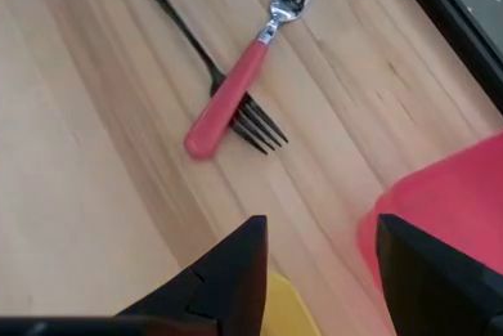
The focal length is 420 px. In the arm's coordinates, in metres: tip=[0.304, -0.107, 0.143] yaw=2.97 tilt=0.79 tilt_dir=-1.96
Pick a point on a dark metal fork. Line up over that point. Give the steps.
Dark metal fork: pixel (252, 124)
Spot straight below the gripper: (251, 289)
Offset right in the picture ≈ -0.003 m
Offset up in the picture ≈ 0.107 m
Picture right, in the arm's axes = (cos(yaw), sin(yaw)) = (cos(2.97), sin(2.97)) = (-0.985, 0.171)
Picture up, in the arm's axes = (-sin(yaw), cos(yaw)) = (-0.171, -0.985)
Move = offset right × picture right + offset up × picture up = -0.003 × (-0.985, 0.171) + 0.107 × (-0.171, -0.985) = (-0.015, -0.106) m
New position = tip + move = (0.304, -0.107) + (-0.015, -0.106) = (0.289, -0.213) m
Distance to move = √((-0.015)² + (-0.106)²) = 0.107 m
Lined up before the move (within 0.02 m)? 0.107 ≥ 0.02, so no
